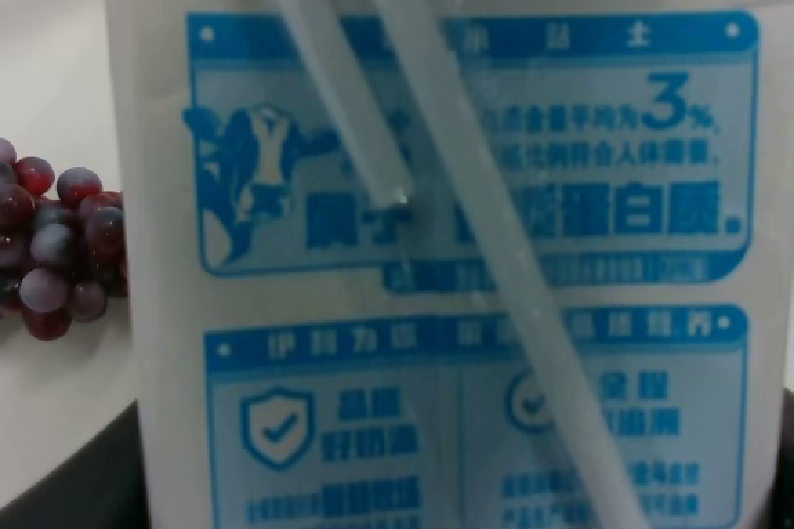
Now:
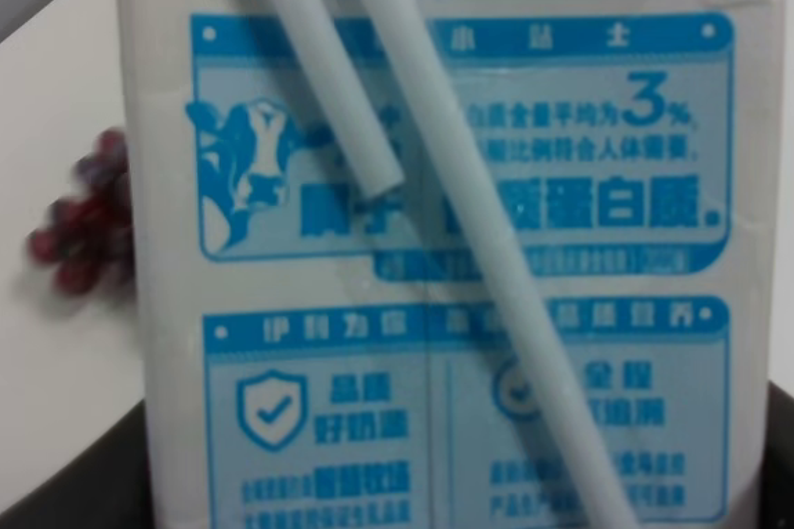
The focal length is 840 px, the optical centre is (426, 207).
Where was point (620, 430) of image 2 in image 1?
moved
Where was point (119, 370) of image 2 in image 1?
[24, 401]
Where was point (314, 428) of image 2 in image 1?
moved
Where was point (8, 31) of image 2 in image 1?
out of view
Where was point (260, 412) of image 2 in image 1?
moved
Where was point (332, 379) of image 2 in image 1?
moved
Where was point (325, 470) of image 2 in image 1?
moved
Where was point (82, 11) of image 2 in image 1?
out of view
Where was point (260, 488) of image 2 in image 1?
moved
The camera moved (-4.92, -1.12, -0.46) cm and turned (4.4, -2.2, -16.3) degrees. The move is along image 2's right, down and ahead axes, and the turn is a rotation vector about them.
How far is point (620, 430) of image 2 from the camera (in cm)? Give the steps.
Match in image 1: it moved, so can't triangulate
Estimated depth ≈ 7.4 cm
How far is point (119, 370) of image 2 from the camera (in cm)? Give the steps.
Match in image 1: (24, 401)
Lens distortion: small
Without the rotation = (24, 401) rotated by (-4.4, 2.2, 16.3) degrees = (10, 348)
Parallax in x = 10 − 119 = -109 px
Pixels from centre = 10 − 426 = -416 px
Depth = (focal length × move right − pixels from centre × move ahead) ÷ parallax = (840 × (-4.92) − (-416) × (-0.46)) ÷ (-109) = (-4132.8 − 191.36) ÷ (-109) = -4324.16 ÷ (-109) = 39.7 cm
